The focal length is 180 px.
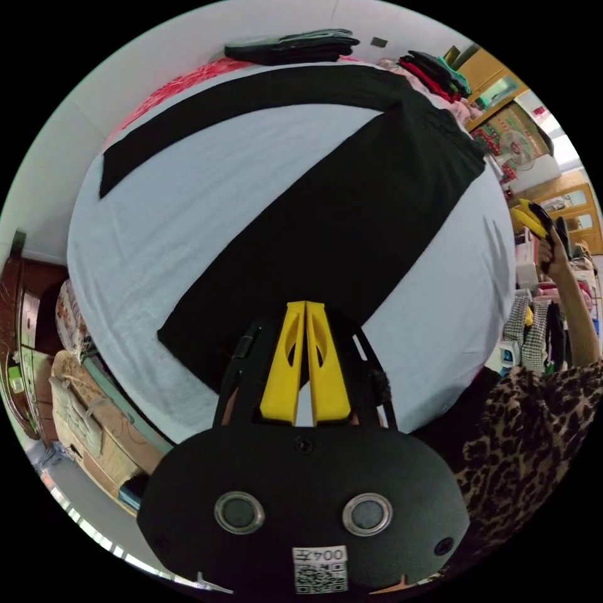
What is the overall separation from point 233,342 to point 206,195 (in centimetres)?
20.5

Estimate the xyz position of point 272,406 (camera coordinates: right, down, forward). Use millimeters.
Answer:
(-13, 39, 62)

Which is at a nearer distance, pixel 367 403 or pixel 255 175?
pixel 367 403

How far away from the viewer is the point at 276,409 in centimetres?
6.1

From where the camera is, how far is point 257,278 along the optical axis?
0.206m

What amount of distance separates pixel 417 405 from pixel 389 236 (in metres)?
0.287

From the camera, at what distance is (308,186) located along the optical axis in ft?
0.698

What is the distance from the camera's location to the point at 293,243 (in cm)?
21.1

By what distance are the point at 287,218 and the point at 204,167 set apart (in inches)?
6.52

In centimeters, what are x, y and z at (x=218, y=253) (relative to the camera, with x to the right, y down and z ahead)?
(-10.7, -6.6, 20.1)

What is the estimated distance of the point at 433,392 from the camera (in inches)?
9.90

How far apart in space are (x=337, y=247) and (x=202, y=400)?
0.275 metres

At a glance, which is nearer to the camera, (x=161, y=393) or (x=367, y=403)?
(x=367, y=403)

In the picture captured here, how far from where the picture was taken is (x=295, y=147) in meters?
0.211

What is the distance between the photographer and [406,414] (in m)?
0.245

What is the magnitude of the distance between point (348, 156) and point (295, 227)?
162mm

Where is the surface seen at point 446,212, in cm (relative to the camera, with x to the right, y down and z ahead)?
(26.6, -17.7, 24.2)

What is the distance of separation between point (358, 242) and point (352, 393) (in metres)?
0.205

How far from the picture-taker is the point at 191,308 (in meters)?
0.196

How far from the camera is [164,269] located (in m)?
0.190
